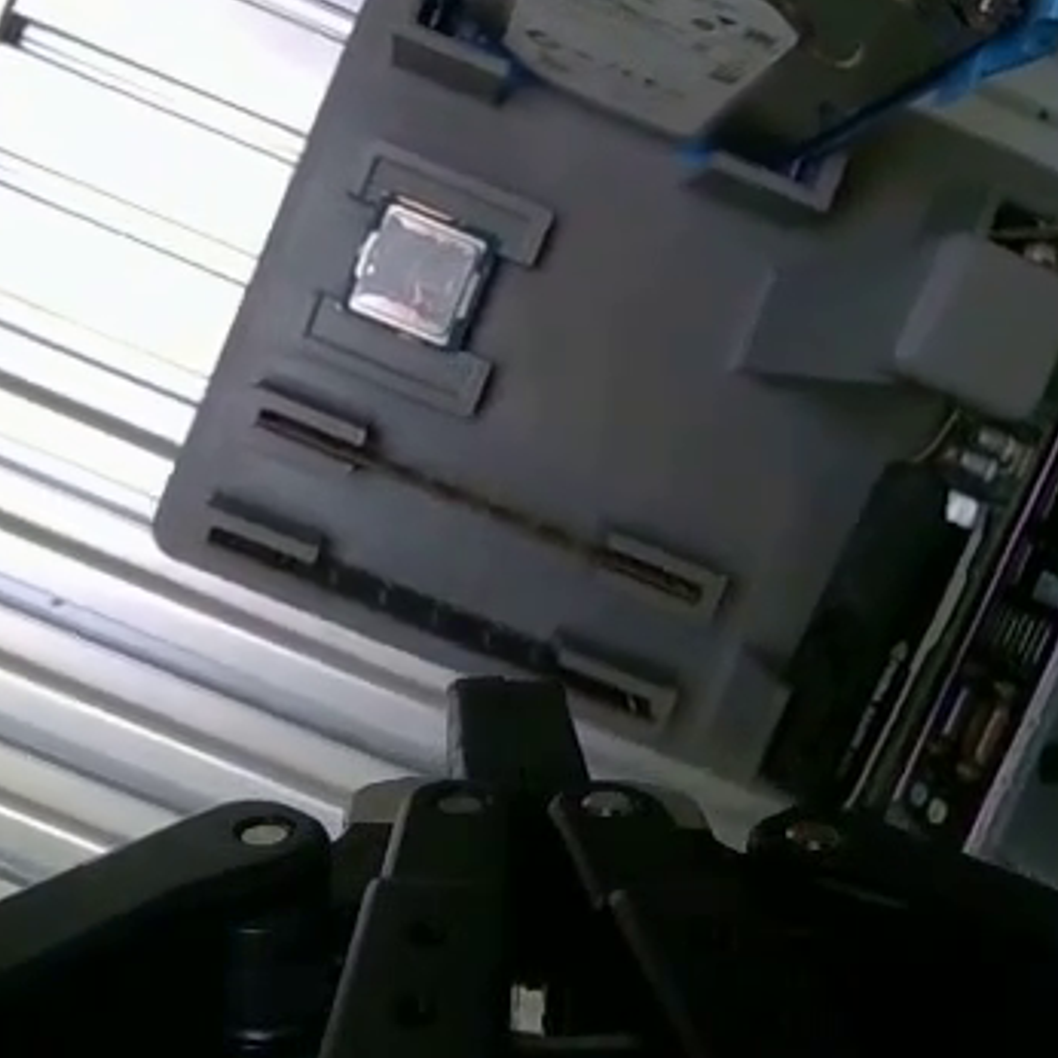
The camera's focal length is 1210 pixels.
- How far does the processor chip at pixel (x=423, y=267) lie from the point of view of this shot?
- 34.4 centimetres.
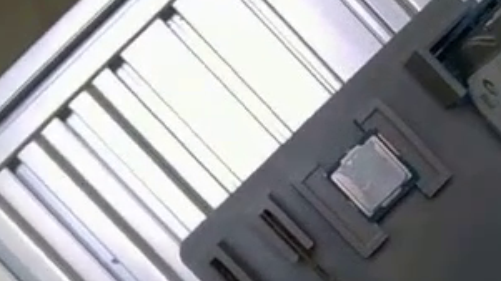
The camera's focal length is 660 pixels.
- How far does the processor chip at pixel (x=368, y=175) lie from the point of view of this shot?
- 34.5 centimetres.
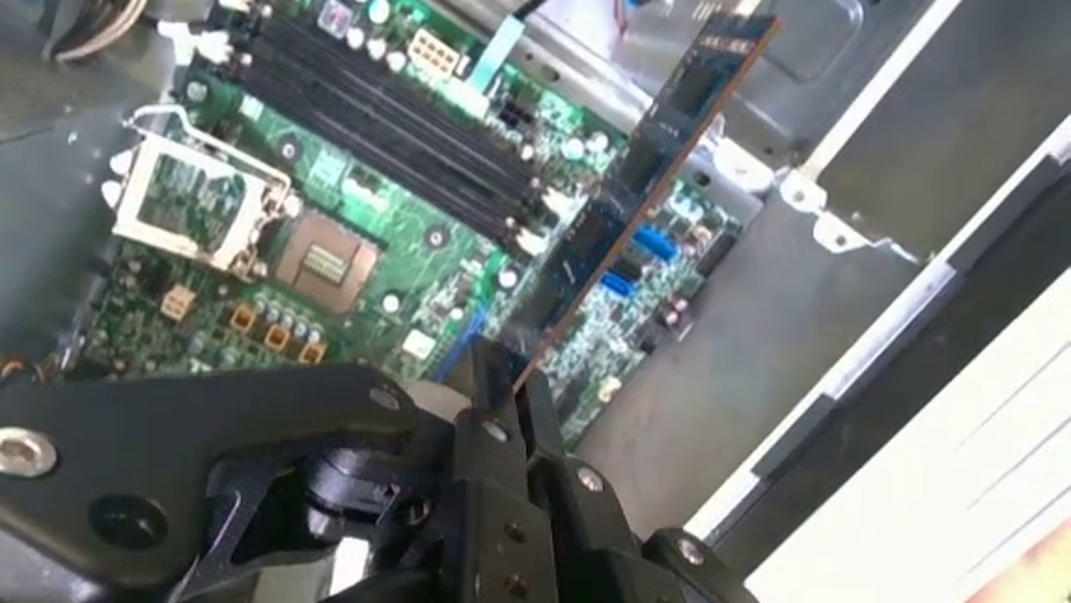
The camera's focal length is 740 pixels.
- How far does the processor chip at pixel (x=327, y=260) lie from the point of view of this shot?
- 34.7 centimetres.
